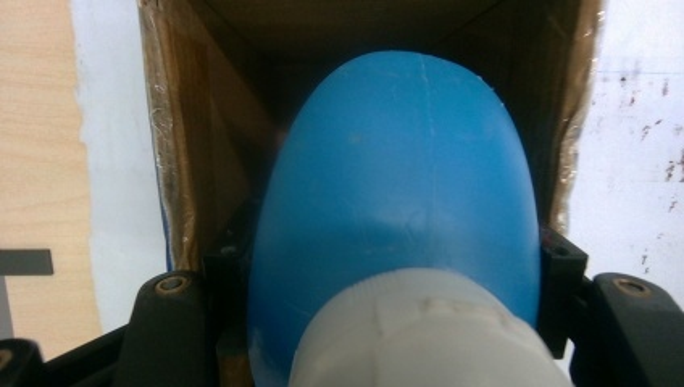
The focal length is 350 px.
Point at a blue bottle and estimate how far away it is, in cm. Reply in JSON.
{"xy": [400, 189], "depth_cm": 6.9}
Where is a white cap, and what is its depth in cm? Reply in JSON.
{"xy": [413, 328], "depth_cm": 5.1}
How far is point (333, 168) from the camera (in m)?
0.071
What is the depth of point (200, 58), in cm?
9.6
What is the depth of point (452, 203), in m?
0.069
